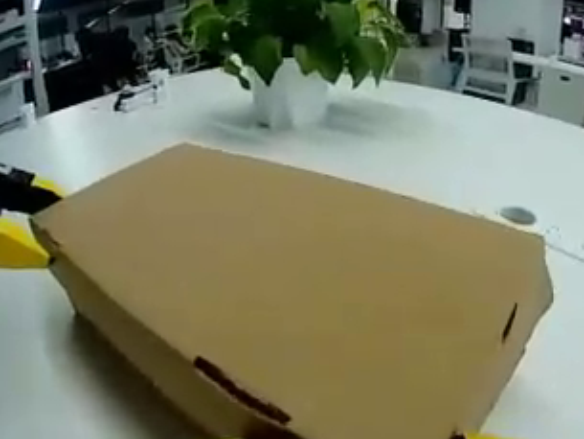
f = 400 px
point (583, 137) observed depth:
66cm
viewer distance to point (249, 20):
58cm
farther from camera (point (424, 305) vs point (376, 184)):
point (376, 184)
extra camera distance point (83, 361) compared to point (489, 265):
10cm
